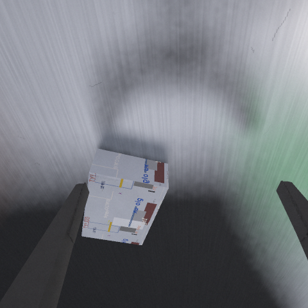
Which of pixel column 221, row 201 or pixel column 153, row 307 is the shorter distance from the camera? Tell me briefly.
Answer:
Closer: pixel column 221, row 201
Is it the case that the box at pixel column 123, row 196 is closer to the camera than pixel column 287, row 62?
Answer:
No.
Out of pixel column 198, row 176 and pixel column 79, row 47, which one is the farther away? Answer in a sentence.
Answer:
The more distant is pixel column 198, row 176.
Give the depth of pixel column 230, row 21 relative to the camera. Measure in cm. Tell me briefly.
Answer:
Roughly 10.4 centimeters from the viewpoint.
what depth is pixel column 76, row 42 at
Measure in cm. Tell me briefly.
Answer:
11.1 centimeters, roughly.
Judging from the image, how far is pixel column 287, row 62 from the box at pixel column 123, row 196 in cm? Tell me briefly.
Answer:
Approximately 11.9 centimeters.
